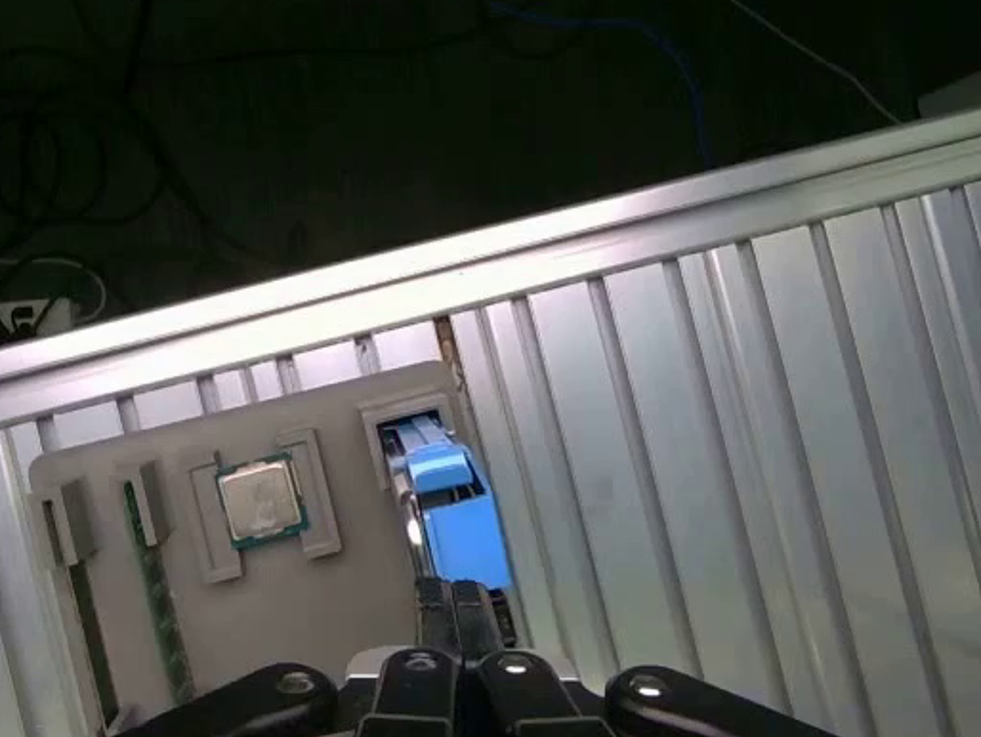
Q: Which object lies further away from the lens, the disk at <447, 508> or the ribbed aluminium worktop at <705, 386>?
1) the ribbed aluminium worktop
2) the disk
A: 1
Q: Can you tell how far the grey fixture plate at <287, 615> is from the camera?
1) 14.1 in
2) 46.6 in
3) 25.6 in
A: 1
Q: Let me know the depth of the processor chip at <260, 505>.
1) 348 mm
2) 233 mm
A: 1
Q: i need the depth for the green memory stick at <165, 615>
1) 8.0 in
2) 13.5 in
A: 2
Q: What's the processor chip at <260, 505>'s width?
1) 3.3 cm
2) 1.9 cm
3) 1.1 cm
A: 1
